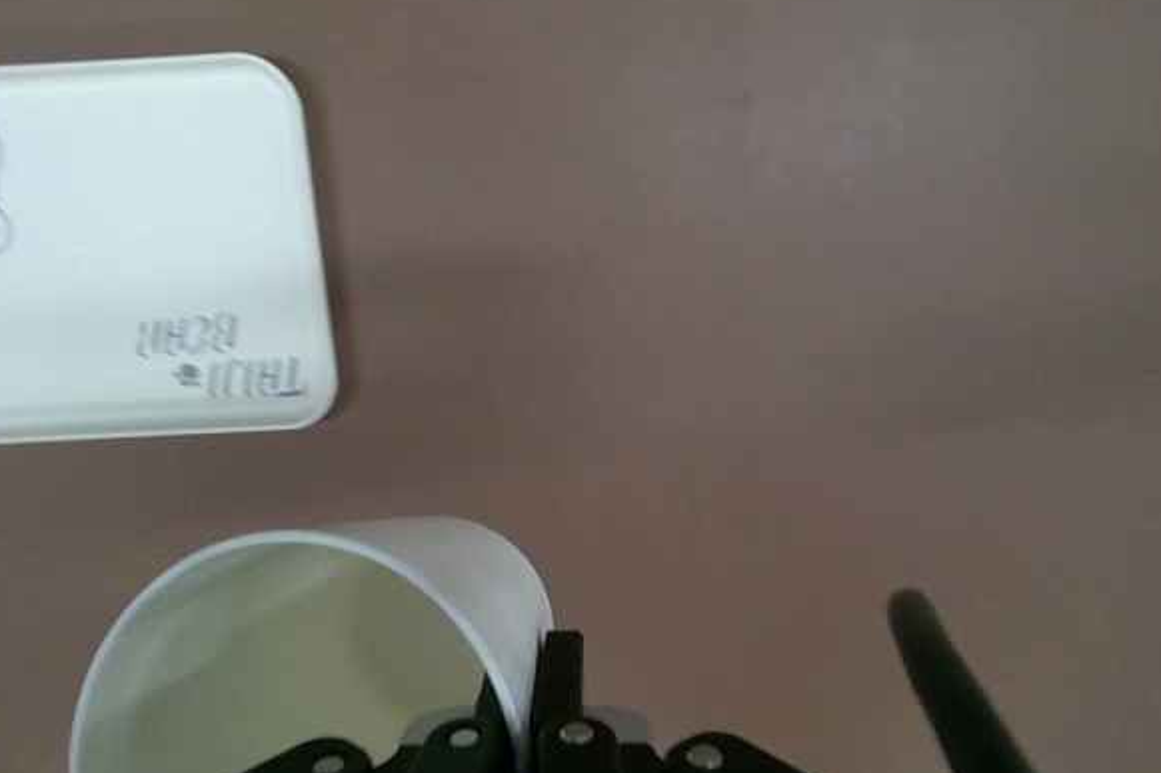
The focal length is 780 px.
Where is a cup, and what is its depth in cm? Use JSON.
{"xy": [278, 640], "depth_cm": 18.2}
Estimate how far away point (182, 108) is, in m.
0.446
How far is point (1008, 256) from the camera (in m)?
0.465
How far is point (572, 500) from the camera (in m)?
0.506
